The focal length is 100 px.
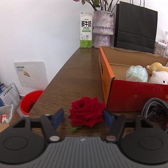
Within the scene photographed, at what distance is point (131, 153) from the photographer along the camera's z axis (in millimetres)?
40

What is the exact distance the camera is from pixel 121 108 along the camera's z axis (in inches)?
6.33

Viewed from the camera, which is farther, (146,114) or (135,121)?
(146,114)

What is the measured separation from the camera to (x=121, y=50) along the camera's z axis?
31.3 cm

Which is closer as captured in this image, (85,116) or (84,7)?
(85,116)

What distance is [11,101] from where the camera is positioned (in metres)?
0.977

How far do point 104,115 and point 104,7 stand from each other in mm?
558

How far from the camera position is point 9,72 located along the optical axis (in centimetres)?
94.8

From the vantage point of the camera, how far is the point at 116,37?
0.501 metres

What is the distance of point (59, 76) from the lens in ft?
0.916

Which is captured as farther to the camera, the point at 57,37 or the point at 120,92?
the point at 57,37

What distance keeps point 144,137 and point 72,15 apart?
729 millimetres

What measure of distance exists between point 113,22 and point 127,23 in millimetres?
82

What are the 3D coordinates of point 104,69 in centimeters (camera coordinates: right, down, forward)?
(4.2, -2.8, 19.0)

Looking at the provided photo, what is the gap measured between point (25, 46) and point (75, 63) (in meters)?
0.686

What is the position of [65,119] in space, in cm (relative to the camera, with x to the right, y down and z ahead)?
(-3.2, 6.2, 15.8)

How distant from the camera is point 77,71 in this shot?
0.304m
